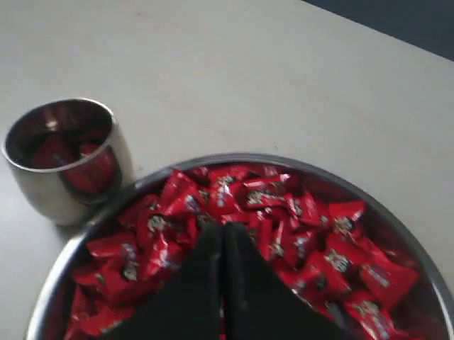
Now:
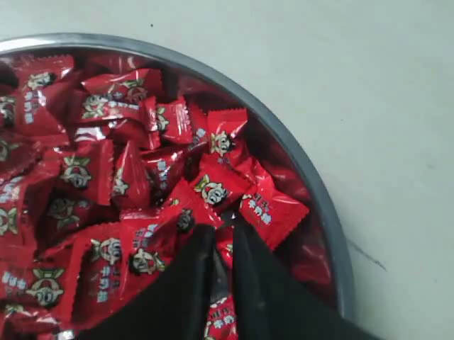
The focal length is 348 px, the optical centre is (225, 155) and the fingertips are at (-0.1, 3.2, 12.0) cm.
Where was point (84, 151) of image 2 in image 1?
[254, 226]
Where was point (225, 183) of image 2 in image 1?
[348, 256]
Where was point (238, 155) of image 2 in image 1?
[358, 235]
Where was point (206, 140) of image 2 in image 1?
[329, 224]
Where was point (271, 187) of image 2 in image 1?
[385, 260]
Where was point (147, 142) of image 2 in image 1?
[289, 223]
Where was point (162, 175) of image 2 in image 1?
[301, 247]
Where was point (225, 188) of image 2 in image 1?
[348, 259]
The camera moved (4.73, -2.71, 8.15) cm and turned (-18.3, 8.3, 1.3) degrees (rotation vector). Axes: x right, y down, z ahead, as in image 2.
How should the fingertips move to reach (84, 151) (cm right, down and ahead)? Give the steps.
Same point in image 1: (254, 226)
Lens distortion: small
Without the rotation = (254, 226) rotated by (18.3, -8.3, -1.3) degrees = (203, 113)
Disparity in x = 203 - 84 = 119 px
Pixels from centre = 203 - 225 = -22 px
Depth = (focal length * move right - pixels from centre * move ahead) / disparity = (348 * 4.73 - (-22) * 8.15) / 119 = (1646.04 - (-179.3)) / 119 = 1825.34 / 119 = 15.3 cm
Right of the camera = (x - centre x) * depth / focal length = (84 - 225) * 15.3 / 348 = -6.2 cm
Down from the camera = (y - centre y) * depth / focal length = (151 - 155) * 15.3 / 348 = -0.2 cm
From the fingertips = (right, down, depth) - fingertips = (-6.2, -0.2, 15.3) - (-0.1, 3.2, 12.0) = (-6.1, -3.4, 3.3) cm
If I closed now, would that point be between the fingertips? no
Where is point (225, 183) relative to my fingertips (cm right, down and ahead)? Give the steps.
Same point in image 1: (348, 256)
Lens distortion: small
Without the rotation = (348, 256) rotated by (18.3, -8.3, -1.3) degrees = (291, 138)
Disparity in x = 291 - 225 = 66 px
Pixels from centre = 291 - 225 = 66 px
Depth = (focal length * move right - pixels from centre * move ahead) / disparity = (348 * 4.73 - 66 * 8.15) / 66 = (1646.04 - 537.9) / 66 = 1108.14 / 66 = 16.8 cm
Right of the camera = (x - centre x) * depth / focal length = (225 - 225) * 16.8 / 348 = 0.0 cm
Down from the camera = (y - centre y) * depth / focal length = (183 - 155) * 16.8 / 348 = 1.4 cm
From the fingertips = (right, down, depth) - fingertips = (0.0, 1.4, 16.8) - (-0.1, 3.2, 12.0) = (0.1, -1.8, 4.8) cm
If I closed now, would that point be between the fingertips? no
